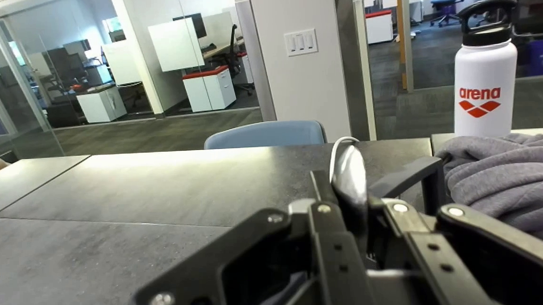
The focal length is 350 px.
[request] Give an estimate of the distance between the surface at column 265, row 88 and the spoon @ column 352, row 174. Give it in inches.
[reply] 69
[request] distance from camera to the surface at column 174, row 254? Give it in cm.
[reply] 59
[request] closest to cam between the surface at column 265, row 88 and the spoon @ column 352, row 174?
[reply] spoon @ column 352, row 174
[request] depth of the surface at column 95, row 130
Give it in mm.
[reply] 5142
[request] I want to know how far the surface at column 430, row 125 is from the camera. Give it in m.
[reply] 2.75
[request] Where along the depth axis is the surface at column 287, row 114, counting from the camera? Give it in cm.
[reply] 188
